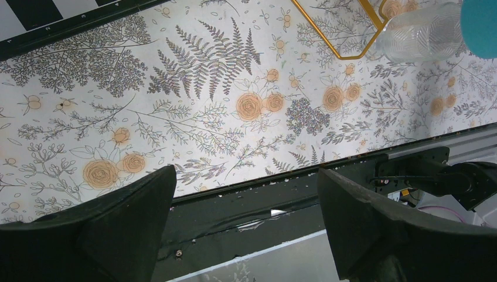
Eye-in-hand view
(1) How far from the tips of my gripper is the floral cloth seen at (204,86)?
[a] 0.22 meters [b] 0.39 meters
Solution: [a]
